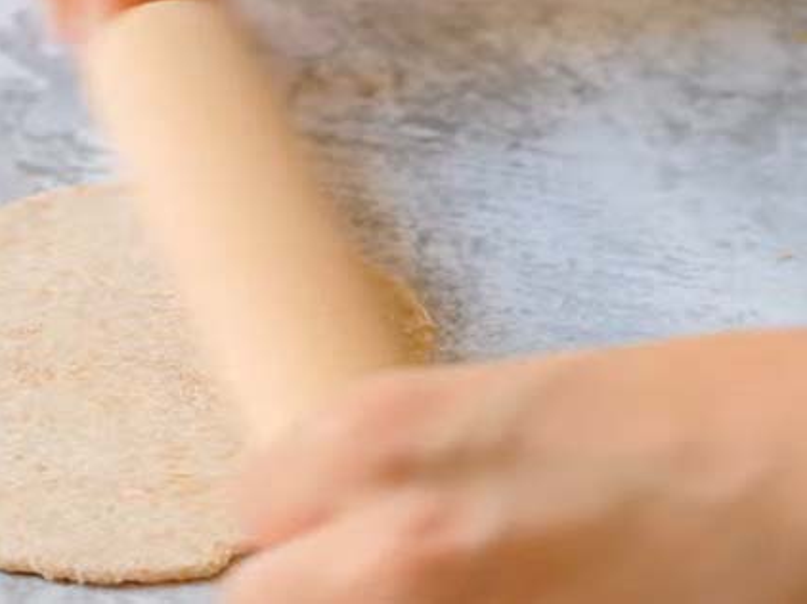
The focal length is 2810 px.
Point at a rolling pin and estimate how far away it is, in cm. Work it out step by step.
Position in the image: (236, 213)
Opposite edges: (136, 10), (327, 396)
Apparent size = √((327 - 136)² + (396 - 10)²) = 431 px
True size ≈ 13.6 cm
Depth = focal length · true size / apparent size = 2810 · 13.6 / 431 = 88.7 cm
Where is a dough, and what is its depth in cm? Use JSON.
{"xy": [12, 396], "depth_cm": 99.1}
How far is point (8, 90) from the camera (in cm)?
115.9
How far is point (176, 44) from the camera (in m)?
0.946
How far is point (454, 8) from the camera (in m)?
1.212
